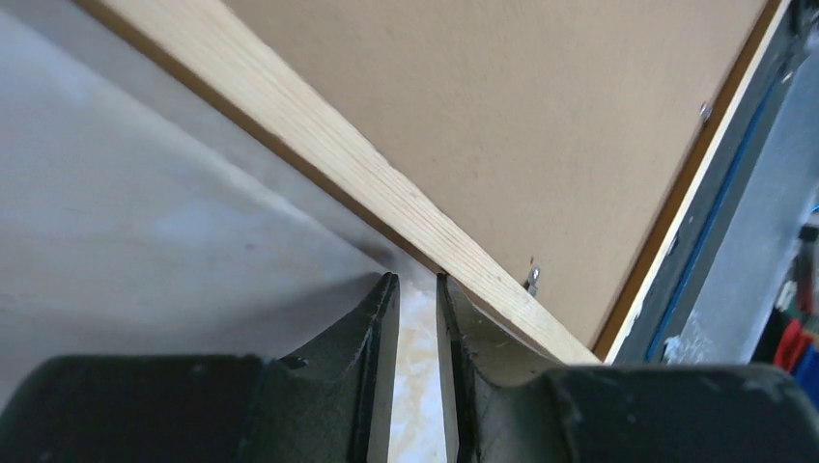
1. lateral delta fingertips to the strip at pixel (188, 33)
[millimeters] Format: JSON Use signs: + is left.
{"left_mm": 51}
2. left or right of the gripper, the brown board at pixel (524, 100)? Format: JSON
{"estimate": "right"}
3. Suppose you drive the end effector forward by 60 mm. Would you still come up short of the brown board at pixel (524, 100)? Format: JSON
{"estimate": true}
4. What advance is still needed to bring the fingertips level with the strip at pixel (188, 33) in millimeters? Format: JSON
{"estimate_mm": 11}
